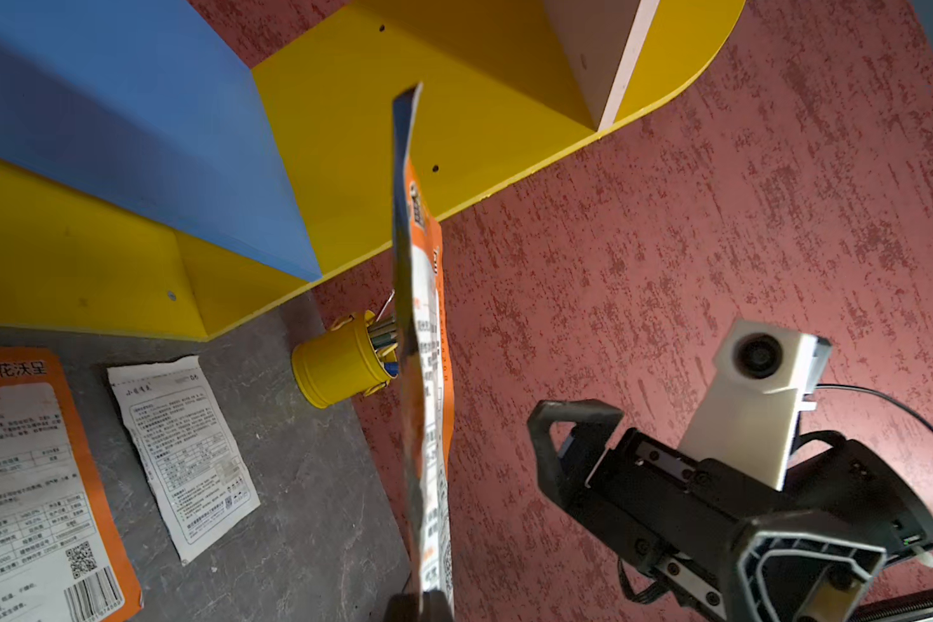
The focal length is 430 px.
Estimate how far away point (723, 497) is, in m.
0.210
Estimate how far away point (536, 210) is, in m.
0.699
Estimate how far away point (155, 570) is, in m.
0.296
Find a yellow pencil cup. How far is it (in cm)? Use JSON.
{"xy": [339, 369], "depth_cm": 55.7}
